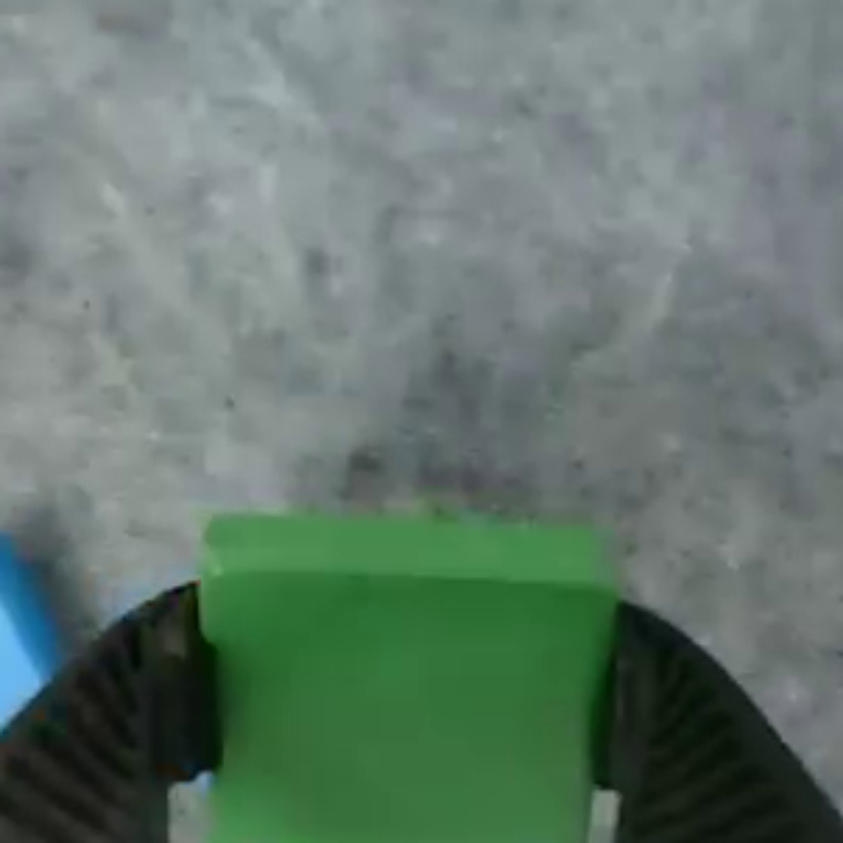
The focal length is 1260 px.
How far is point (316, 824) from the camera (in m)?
0.123
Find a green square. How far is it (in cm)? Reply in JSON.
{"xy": [408, 660], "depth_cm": 11.5}
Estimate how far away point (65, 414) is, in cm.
14.7
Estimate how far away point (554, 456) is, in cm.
14.8
